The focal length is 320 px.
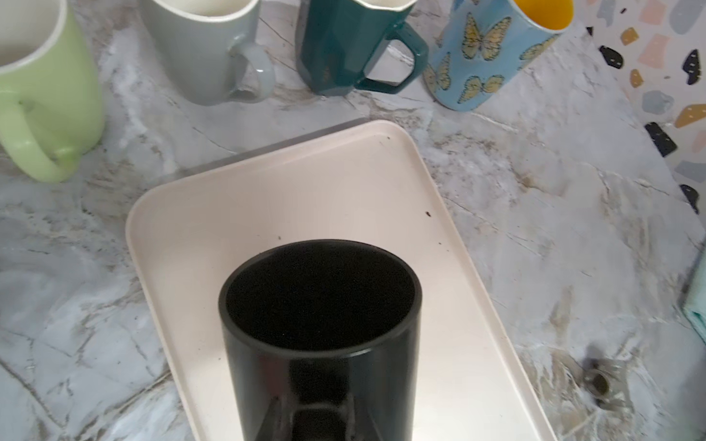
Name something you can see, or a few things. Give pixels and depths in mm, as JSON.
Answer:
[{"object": "teal mug", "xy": [331, 45], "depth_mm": 262}, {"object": "green mug", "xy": [67, 81], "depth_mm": 172}, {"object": "blue mug", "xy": [476, 45], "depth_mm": 317}, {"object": "grey mug", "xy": [191, 55], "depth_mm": 212}]

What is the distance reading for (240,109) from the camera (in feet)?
0.95

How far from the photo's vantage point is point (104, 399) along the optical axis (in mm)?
198

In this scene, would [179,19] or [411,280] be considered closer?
[411,280]

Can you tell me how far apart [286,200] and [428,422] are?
0.21 metres

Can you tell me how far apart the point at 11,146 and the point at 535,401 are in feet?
1.37

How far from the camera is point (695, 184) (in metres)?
0.56

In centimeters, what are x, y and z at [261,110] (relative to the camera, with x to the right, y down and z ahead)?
(-8.7, -9.5, 29.8)

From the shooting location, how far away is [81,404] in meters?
0.19

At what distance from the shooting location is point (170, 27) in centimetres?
19.4

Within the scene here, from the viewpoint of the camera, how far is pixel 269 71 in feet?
0.70

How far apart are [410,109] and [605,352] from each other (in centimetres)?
32.9

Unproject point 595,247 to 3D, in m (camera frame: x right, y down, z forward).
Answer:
(0.289, 0.032, 0.418)

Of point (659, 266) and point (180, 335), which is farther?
point (659, 266)

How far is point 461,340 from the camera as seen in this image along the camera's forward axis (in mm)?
310

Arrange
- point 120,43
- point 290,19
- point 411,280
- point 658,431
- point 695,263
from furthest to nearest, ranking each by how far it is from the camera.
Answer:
1. point 695,263
2. point 658,431
3. point 290,19
4. point 120,43
5. point 411,280

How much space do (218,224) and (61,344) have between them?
126mm

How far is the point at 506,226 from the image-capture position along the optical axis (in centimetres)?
37.4
